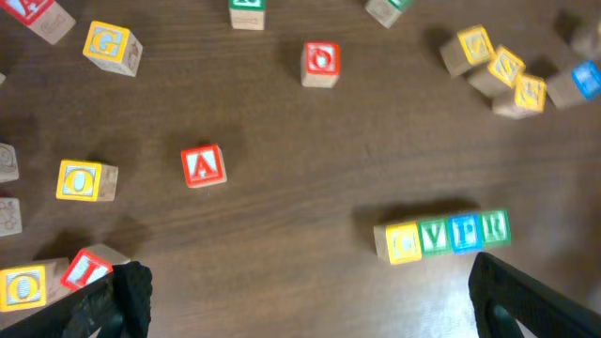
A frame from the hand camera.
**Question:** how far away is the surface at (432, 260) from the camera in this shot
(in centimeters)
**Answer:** ~30 cm

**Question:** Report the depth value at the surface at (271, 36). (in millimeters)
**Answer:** ~302 mm

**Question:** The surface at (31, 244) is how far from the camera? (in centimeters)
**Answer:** ~26 cm

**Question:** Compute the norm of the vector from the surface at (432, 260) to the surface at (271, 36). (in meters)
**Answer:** ~0.27 m

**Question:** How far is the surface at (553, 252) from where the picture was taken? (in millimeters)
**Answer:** ~321 mm

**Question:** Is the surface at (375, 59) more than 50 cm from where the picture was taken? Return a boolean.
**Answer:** false

